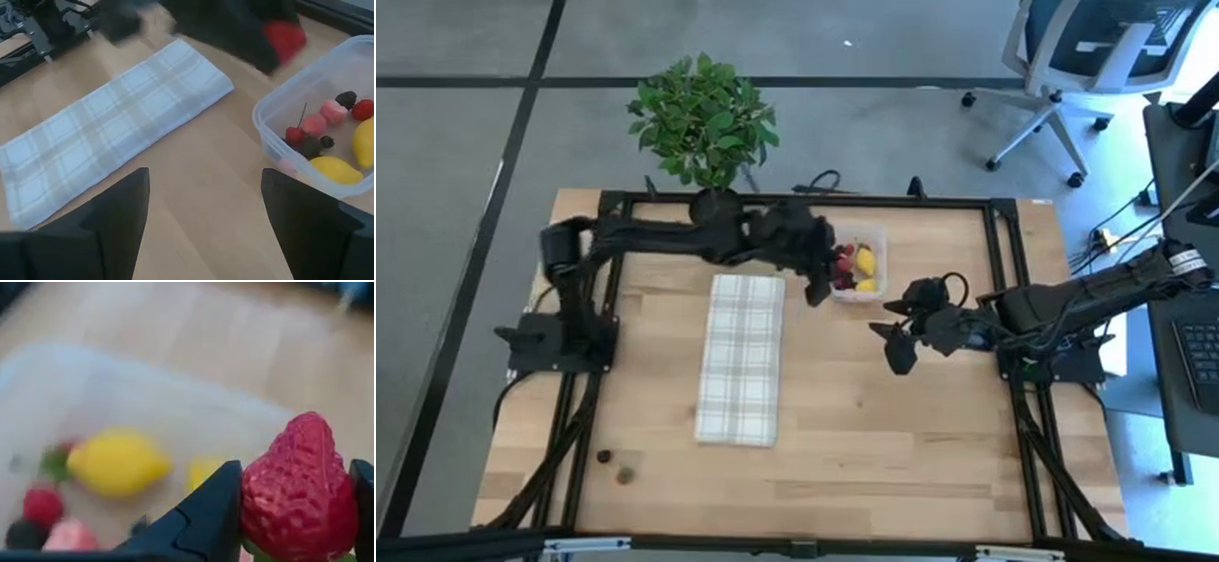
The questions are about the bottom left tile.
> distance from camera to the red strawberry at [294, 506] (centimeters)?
8.7 centimeters
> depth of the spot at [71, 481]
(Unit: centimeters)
28.4 centimeters
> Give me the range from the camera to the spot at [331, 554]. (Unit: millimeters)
83 millimeters
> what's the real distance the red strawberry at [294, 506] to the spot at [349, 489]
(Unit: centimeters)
1.5 centimeters
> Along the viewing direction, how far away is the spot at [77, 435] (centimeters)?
30.7 centimeters
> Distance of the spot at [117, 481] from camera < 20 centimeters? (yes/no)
no
